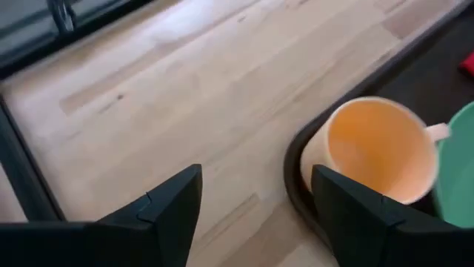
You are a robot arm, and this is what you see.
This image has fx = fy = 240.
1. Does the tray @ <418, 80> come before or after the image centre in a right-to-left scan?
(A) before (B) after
A
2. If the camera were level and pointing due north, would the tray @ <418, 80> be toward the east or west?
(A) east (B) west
A
